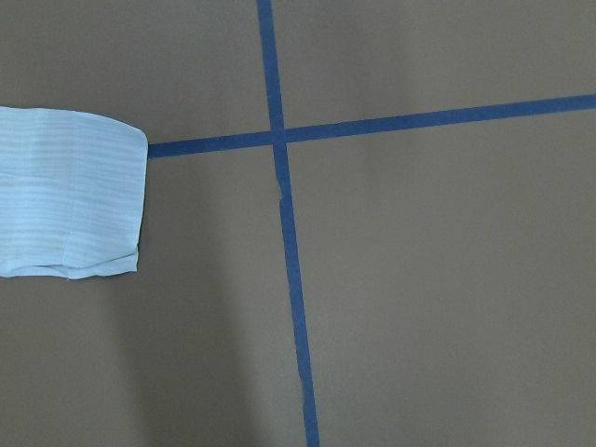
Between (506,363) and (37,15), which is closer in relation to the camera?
(37,15)

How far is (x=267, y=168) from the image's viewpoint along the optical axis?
311mm

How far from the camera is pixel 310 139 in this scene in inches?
12.16

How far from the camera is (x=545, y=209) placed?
12.49 inches

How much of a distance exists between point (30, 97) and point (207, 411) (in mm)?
263

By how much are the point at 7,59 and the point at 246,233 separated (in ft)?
0.676

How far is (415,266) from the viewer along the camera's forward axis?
0.320 m

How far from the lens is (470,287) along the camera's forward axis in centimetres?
32.3

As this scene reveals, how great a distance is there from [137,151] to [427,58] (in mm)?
216

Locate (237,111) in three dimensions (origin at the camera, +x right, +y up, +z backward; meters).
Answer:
(-0.044, 0.079, -0.306)

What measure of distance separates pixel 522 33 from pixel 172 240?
291 millimetres

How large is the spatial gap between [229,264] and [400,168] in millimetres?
144

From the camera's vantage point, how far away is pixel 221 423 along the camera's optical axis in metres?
0.331

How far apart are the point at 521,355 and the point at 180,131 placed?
30.5cm

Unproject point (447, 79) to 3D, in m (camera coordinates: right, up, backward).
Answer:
(0.105, 0.101, -0.306)

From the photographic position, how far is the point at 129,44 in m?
0.300

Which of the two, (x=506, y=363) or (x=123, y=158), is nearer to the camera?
(x=123, y=158)

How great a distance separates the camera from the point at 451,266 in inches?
12.63

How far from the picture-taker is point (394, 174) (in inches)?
12.31

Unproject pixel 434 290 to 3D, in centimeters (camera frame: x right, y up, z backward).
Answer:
(10.1, -5.1, -32.3)
